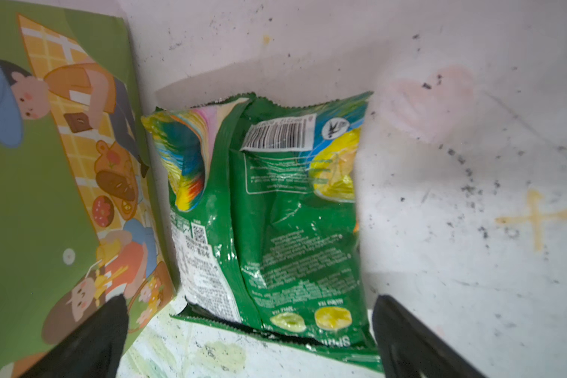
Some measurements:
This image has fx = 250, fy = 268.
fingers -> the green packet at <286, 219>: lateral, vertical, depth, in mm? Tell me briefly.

20 millimetres right, 6 millimetres up and 43 millimetres forward.

